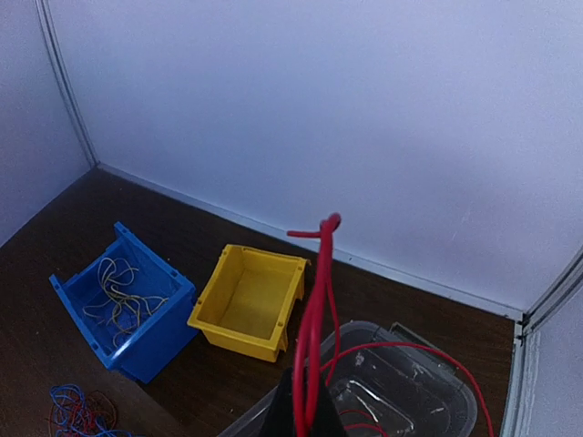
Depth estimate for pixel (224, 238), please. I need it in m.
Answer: 0.571 m.
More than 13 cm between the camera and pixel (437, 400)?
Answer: Yes.
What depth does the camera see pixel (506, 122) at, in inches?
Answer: Approximately 11.3 in.
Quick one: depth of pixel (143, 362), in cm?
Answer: Pixel (143, 362) sits about 33.8 cm away.
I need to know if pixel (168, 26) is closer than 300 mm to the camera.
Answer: No.
